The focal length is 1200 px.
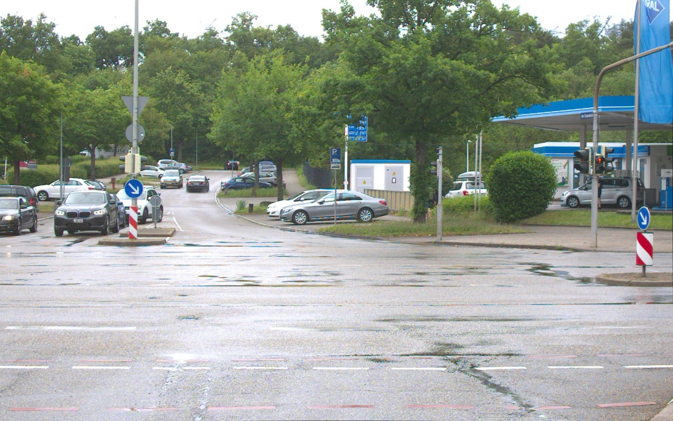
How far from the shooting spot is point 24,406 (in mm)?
8529

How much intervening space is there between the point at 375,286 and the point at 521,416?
11735 mm

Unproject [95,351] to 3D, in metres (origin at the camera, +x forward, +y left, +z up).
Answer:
(11.76, 2.34, -1.41)

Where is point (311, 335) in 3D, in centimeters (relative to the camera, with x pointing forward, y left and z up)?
(1322, 25, -142)

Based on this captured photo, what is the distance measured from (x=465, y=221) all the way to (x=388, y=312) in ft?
94.9

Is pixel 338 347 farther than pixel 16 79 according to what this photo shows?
No

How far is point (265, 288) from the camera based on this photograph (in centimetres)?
1997

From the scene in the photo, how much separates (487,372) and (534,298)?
764cm

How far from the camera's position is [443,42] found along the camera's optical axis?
41.5 metres

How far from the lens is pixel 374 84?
42.2m

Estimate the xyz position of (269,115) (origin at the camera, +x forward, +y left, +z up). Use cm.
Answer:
(6724, 362, 502)

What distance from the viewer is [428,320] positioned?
48.5 ft

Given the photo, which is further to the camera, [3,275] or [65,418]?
[3,275]

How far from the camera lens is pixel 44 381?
9.87 metres

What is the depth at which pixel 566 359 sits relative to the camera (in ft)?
38.0

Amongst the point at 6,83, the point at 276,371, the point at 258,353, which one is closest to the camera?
the point at 276,371

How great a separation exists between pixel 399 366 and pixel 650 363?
2390 millimetres

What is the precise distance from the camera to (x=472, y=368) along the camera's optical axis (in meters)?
10.9

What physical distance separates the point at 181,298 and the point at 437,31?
28501 millimetres

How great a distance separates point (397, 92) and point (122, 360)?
33428 mm

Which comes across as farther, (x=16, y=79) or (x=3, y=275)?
(x=16, y=79)

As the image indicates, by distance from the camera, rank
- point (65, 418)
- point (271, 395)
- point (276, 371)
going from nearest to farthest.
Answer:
point (65, 418)
point (271, 395)
point (276, 371)

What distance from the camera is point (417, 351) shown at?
12022 mm
